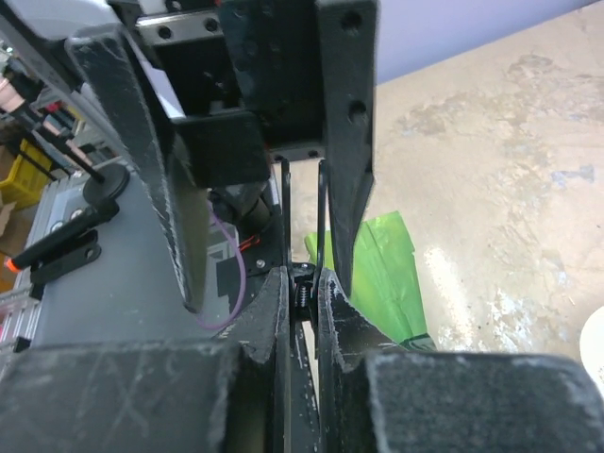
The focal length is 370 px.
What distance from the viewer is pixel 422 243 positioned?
547 millimetres

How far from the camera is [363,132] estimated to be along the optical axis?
151mm

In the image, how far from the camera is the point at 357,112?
0.489 feet

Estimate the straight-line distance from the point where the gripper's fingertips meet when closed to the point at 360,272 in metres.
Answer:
0.214

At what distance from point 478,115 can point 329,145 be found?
1.933 feet

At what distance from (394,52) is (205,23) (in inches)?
27.10

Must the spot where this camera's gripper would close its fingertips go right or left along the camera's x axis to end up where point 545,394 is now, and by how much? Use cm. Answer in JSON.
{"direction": "right", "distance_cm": 2.1}

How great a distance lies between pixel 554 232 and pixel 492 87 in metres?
0.310

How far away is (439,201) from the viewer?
22.62 inches

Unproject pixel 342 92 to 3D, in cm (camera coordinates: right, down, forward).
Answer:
(1.3, -5.4, 14.5)

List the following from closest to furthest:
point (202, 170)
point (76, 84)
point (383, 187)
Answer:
point (202, 170) < point (76, 84) < point (383, 187)

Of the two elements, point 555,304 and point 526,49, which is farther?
point 526,49

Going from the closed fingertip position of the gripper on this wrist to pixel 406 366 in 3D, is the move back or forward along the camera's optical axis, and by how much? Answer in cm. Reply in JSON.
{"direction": "back", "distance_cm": 11.7}

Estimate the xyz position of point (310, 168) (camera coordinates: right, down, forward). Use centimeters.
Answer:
(0.3, -11.8, 69.1)

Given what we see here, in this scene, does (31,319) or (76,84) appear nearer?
(76,84)

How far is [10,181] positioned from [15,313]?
5.977 ft

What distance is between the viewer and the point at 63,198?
0.866 metres

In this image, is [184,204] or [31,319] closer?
[184,204]

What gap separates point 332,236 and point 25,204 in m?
2.699

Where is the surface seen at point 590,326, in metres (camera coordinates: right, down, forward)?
(0.277, 0.092, 0.361)

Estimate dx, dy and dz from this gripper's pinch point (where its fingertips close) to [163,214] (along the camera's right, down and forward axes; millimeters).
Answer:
(-62, -25, 11)

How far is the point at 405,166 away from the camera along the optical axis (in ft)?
2.063

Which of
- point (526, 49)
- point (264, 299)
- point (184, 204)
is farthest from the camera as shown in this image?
point (526, 49)

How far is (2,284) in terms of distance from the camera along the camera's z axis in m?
1.733

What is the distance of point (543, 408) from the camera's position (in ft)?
0.100

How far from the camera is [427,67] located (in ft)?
2.453

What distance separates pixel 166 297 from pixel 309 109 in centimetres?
53.8
